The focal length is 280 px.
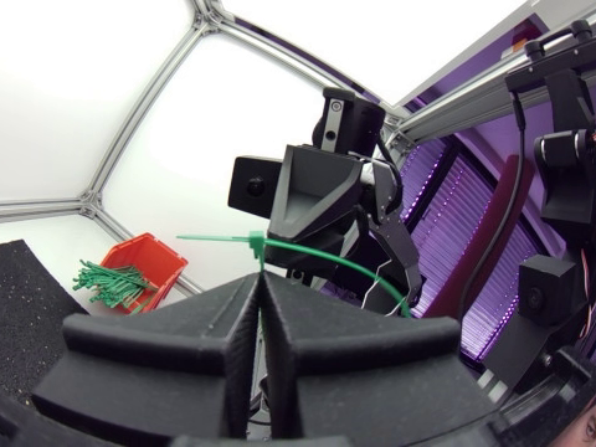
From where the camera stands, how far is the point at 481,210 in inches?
103.76

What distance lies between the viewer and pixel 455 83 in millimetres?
1638

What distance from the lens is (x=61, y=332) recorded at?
12.94 inches

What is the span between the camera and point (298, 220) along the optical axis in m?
0.127

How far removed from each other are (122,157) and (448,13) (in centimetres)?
94.4

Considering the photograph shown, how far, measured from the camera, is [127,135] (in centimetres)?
73.1

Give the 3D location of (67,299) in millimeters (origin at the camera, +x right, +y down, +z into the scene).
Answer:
(-438, 162, 398)

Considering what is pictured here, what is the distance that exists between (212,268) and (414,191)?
2.309 meters

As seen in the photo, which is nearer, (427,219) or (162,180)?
(162,180)

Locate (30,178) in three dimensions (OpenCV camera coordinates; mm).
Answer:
(-664, -101, 460)

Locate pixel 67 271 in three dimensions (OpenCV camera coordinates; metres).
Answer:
(-0.511, 0.122, 0.473)

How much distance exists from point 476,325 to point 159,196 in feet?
11.718

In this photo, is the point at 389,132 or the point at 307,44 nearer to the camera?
the point at 307,44

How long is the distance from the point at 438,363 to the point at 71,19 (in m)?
0.689

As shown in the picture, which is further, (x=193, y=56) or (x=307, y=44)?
(x=193, y=56)

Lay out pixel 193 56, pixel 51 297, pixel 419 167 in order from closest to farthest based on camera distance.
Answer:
pixel 51 297 < pixel 193 56 < pixel 419 167

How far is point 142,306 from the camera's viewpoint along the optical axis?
1.590 ft

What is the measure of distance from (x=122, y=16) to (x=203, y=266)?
0.742 m

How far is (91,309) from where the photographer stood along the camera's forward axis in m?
0.441

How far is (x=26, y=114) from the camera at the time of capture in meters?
0.353

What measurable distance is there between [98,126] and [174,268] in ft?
1.545

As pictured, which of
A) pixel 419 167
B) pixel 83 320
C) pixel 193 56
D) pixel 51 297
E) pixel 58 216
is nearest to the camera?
pixel 83 320

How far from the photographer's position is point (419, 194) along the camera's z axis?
2.602m
